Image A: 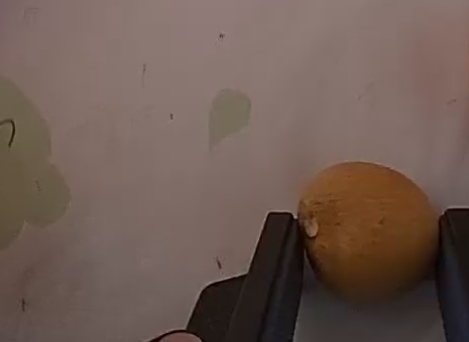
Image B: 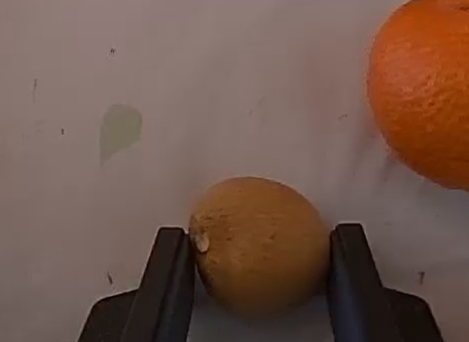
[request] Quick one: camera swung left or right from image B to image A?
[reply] left
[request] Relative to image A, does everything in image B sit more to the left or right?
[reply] left
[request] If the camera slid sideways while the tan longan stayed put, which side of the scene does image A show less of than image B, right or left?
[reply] right
